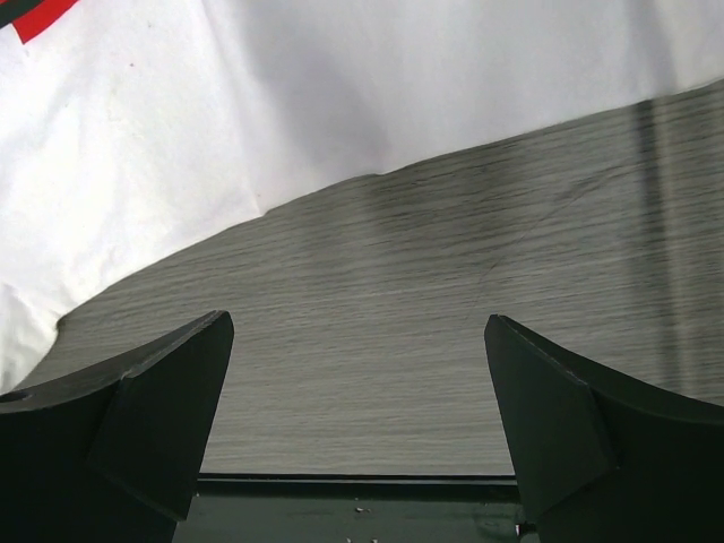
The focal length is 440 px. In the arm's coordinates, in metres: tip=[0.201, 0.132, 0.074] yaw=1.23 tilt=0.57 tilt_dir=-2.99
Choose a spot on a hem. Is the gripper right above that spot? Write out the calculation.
Hem: at (379, 169)
Where the gripper would land: (397, 262)
Error right in the picture ≈ -0.010 m
Error up in the picture ≈ 0.042 m
Picture right, in the arm's axes = (cos(yaw), sin(yaw)) = (cos(1.23), sin(1.23)) = (0.334, 0.942)
Picture up, in the arm's axes = (-sin(yaw), cos(yaw)) = (-0.942, 0.334)
Move = error right × picture right + error up × picture up = -0.010 × (0.334, 0.942) + 0.042 × (-0.942, 0.334) = (-0.043, 0.005) m
Target = tip + move = (0.201, 0.132) + (-0.043, 0.005) = (0.158, 0.137) m
Length of the move = √((-0.043)² + 0.005²) = 0.043 m
Lined up (within 0.02 m)? 0.043 ≥ 0.02, so no
